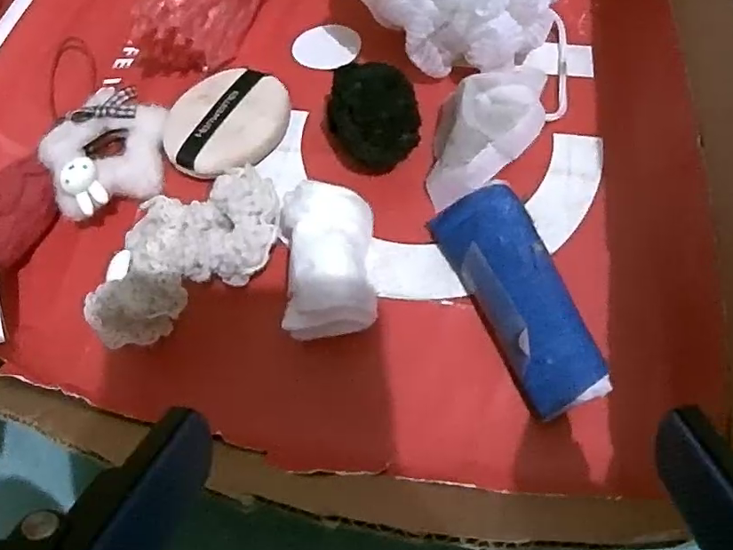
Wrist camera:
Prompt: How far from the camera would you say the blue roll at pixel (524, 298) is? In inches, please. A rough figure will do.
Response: 6

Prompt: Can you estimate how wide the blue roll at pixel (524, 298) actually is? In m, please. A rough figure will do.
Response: 0.03

